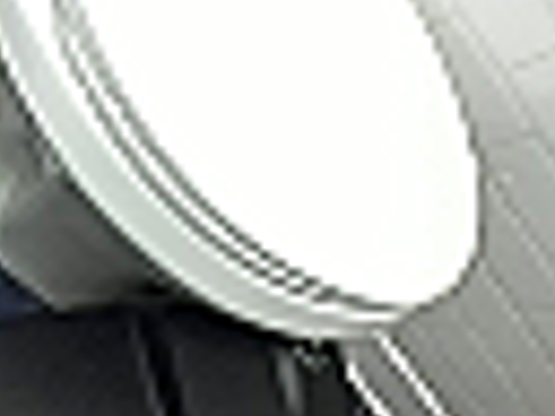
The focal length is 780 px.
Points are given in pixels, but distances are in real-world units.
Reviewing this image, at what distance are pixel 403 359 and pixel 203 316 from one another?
19.34 inches

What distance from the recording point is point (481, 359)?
1.080 metres

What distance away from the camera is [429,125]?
2.510ft

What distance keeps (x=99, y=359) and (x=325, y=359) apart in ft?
0.825

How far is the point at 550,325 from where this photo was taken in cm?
97.1

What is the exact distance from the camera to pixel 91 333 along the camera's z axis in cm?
75.4

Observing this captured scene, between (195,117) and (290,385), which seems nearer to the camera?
(195,117)

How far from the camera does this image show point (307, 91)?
0.675 metres

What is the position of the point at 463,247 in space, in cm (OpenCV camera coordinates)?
(17.7, 3.8, 75.3)

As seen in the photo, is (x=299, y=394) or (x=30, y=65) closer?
(x=30, y=65)

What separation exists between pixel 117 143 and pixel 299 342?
1.173 ft

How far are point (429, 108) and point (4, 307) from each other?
56.4cm

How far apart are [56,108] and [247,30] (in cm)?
17.3

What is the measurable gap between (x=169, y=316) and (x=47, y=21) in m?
0.317

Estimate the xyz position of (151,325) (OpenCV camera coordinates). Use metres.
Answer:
(-0.127, 0.118, 0.770)

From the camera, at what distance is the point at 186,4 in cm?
61.6

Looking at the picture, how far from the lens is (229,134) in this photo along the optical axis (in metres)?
0.614

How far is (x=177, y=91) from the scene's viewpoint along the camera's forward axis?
0.592m

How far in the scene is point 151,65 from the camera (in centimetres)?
58.2

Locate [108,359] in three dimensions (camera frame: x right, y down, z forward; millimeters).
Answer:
(-167, 149, 751)

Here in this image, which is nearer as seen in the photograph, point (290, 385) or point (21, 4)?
point (21, 4)
